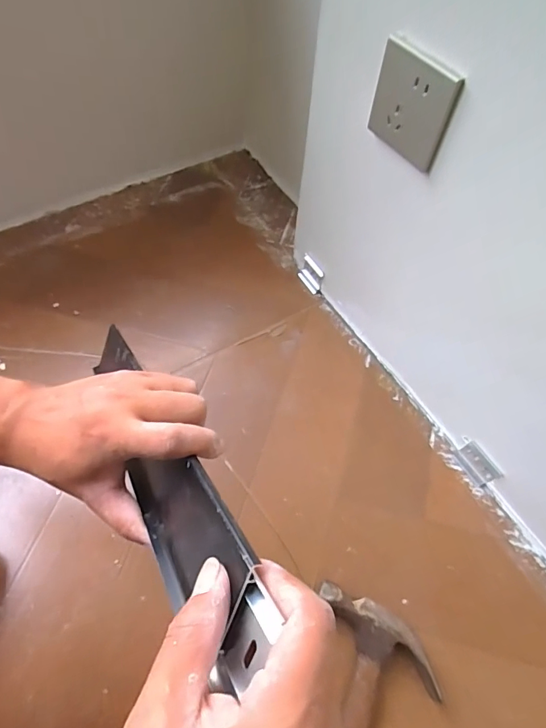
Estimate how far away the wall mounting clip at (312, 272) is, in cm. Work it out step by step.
Edges: (305, 254), (318, 294)
Real size ~ 7.0 cm
Size in the image = sqrt((318 - 305)**2 + (294 - 254)**2) = 42 px
Focal length ~ 440 px
Distance = focal length * real size / size in the image = 440 * 7.0 / 42 = 73.3 cm
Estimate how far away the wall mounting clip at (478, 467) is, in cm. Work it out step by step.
Edges: (466, 442), (496, 479)
Real size ~ 6.4 cm
Size in the image = sqrt((496 - 466)**2 + (479 - 442)**2) = 48 px
Distance = focal length * real size / size in the image = 440 * 6.4 / 48 = 58.7 cm
